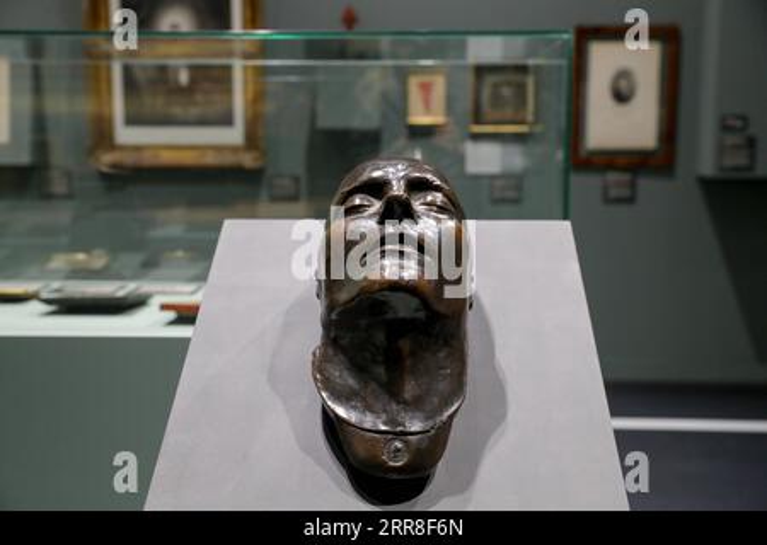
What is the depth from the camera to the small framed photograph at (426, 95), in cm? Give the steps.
Opposite edges: (426, 72), (426, 126)
Actual size across the line of sight: about 11.0 cm
Size in the image = 126 - 72 = 54 px
Focal length: about 890 px
Depth = focal length * actual size / size in the image = 890 * 11.0 / 54 = 181.3 cm
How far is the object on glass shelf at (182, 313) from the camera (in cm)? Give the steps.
Opposite edges: (159, 309), (199, 307)
Actual size across the line of sight: about 8.1 cm
Size in the image = sqrt((199 - 159)^2 + (309 - 307)^2) = 40 px
Depth = focal length * actual size / size in the image = 890 * 8.1 / 40 = 180.2 cm
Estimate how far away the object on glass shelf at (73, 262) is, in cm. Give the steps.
Opposite edges: (47, 261), (110, 260)
Actual size across the line of sight: about 13.5 cm
Size in the image = sqrt((110 - 47)^2 + (261 - 260)^2) = 63 px
Depth = focal length * actual size / size in the image = 890 * 13.5 / 63 = 190.7 cm
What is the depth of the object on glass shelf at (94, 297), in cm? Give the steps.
Opposite edges: (36, 296), (152, 296)
Actual size across the line of sight: about 24.0 cm
Size in the image = 152 - 36 = 116 px
Depth = focal length * actual size / size in the image = 890 * 24.0 / 116 = 184.1 cm
